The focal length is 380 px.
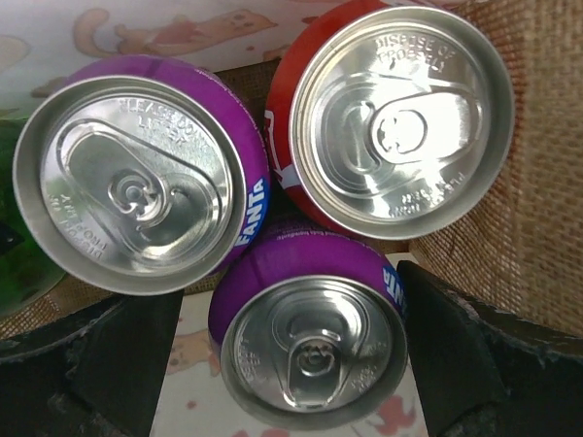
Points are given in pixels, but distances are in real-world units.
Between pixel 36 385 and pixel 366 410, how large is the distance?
0.279 feet

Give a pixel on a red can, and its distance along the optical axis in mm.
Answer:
(404,119), 88 mm

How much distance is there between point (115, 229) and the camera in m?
0.095

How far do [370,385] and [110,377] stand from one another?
70 millimetres

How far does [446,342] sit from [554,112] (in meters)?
0.060

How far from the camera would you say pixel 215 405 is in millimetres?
166

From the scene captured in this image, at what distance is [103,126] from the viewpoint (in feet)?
0.285

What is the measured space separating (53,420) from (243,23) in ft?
0.429

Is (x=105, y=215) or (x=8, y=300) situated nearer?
(x=105, y=215)

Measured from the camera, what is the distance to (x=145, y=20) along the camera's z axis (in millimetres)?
120

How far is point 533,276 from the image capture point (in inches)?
3.59

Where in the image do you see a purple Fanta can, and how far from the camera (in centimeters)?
(132, 183), 9.1 centimeters

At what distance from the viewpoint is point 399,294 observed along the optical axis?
11.2 cm

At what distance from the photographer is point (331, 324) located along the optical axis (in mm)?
104

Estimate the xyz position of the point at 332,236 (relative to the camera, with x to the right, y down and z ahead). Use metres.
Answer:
(0.012, 0.005, 0.110)

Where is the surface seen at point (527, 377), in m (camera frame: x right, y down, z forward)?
(0.041, 0.027, 0.065)

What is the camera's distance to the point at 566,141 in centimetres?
7.5

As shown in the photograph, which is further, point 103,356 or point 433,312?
point 433,312
